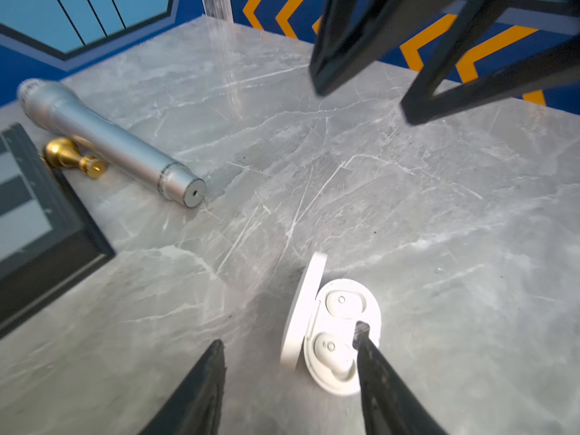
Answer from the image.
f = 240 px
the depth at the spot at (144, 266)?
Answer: Its depth is about 0.186 meters.
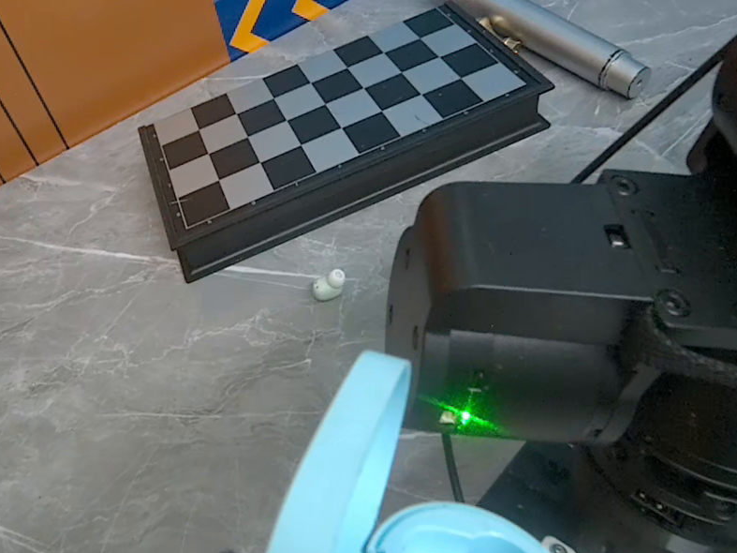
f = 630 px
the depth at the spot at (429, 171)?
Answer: Its depth is about 0.511 meters.
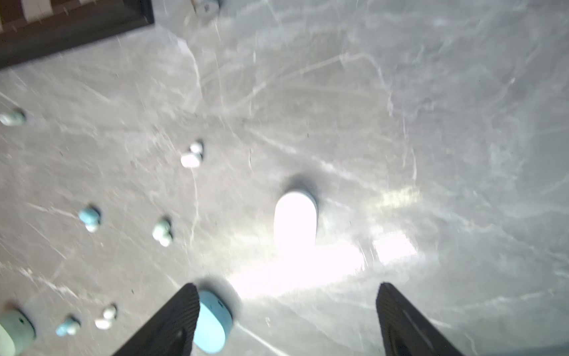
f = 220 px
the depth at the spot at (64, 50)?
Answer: Its depth is about 0.267 meters.
